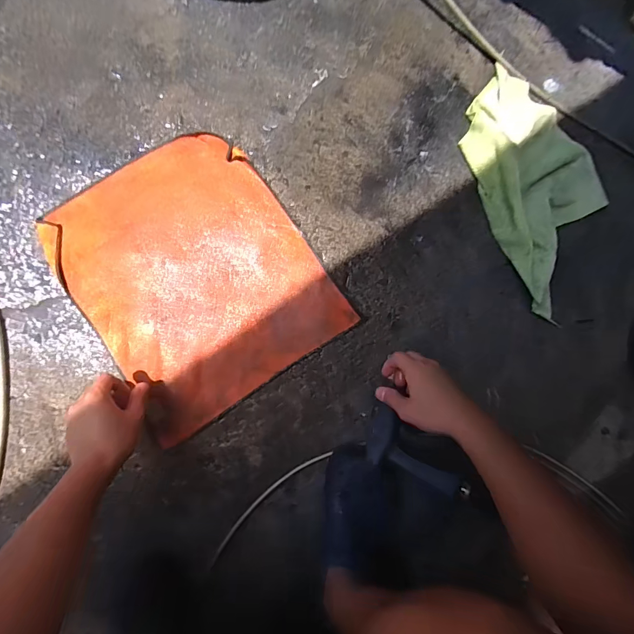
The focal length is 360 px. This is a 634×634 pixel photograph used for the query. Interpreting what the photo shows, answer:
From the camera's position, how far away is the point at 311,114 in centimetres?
62.8

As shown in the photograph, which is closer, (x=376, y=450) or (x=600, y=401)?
(x=376, y=450)

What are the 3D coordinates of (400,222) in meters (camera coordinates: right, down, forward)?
(0.145, -0.165, 0.637)

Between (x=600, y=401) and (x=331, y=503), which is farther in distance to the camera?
(x=600, y=401)

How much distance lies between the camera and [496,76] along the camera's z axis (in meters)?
0.676

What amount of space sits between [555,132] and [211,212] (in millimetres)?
643

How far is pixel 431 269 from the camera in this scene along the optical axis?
25.12 inches

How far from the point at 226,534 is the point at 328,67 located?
0.810 m

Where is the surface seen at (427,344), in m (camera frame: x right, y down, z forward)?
(0.193, 0.048, 0.640)

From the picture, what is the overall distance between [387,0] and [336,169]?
33.6cm

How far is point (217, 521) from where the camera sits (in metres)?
0.593

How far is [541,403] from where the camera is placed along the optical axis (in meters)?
0.663

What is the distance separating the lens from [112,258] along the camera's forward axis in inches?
22.46

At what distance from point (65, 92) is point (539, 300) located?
853 mm

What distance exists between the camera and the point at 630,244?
678mm

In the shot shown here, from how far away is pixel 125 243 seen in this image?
57.3 cm

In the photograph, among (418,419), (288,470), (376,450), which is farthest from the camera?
(288,470)

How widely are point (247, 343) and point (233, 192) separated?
0.250 m

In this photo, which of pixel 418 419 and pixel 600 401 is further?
pixel 600 401

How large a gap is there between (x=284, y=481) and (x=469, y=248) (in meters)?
0.513

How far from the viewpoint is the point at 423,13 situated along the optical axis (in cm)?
67.2

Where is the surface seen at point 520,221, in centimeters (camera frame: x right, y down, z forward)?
(33.7, -15.8, 60.6)

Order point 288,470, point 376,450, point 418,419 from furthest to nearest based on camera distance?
point 288,470 → point 376,450 → point 418,419
